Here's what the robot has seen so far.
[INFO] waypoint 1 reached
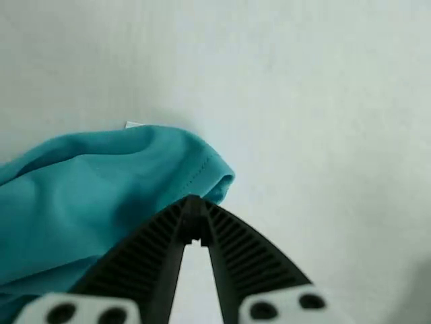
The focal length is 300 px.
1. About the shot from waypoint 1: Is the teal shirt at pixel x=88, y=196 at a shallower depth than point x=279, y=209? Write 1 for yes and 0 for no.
1
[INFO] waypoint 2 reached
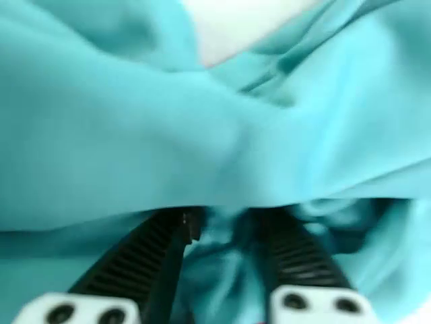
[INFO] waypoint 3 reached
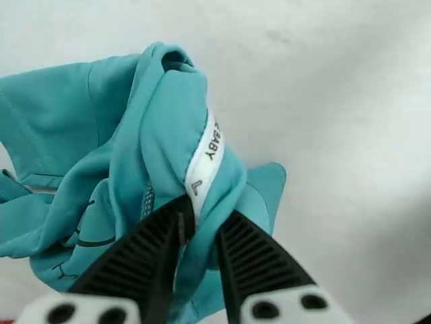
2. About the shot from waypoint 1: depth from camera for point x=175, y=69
About 15.8 centimetres
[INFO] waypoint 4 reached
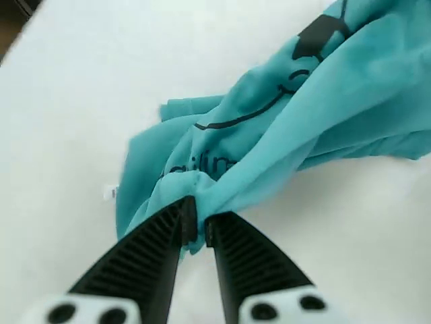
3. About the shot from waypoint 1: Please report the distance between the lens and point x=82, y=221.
About 14.6 centimetres
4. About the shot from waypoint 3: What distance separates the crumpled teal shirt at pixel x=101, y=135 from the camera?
About 21.8 centimetres
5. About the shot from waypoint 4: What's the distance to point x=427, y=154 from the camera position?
About 19.3 centimetres
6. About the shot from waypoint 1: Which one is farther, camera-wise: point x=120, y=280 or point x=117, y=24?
Point x=117, y=24
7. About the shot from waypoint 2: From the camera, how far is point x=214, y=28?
About 11.2 centimetres
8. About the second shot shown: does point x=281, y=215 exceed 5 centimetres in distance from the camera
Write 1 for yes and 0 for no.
1
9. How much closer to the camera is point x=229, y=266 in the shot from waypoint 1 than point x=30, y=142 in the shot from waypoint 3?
13.3 centimetres
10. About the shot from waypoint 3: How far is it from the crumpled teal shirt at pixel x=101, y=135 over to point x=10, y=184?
About 8.9 centimetres
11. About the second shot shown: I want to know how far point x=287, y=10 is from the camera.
About 10.9 centimetres
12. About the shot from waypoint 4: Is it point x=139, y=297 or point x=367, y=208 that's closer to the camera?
Point x=139, y=297
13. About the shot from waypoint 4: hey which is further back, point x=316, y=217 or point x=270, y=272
Point x=316, y=217
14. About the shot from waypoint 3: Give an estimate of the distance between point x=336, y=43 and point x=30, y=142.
About 22.6 centimetres
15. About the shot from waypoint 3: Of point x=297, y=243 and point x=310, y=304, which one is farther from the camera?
Point x=297, y=243
